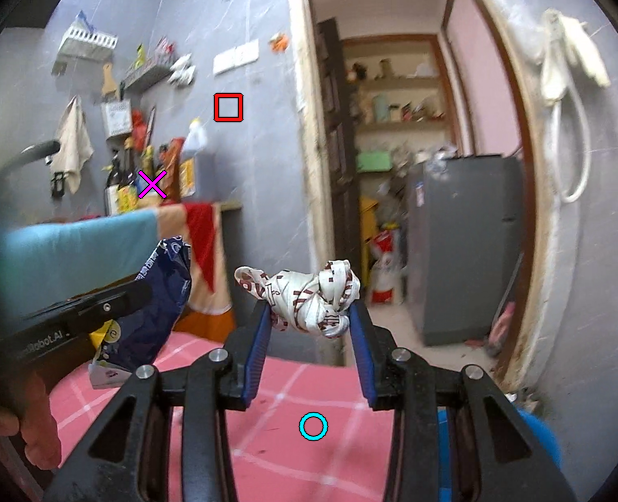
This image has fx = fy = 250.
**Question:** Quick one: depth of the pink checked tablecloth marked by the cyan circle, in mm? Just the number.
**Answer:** 224

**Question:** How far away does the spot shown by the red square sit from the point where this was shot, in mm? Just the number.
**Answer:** 670

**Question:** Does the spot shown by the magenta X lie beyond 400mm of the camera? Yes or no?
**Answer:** yes

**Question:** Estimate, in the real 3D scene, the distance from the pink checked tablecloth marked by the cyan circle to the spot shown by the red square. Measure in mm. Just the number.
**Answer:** 830

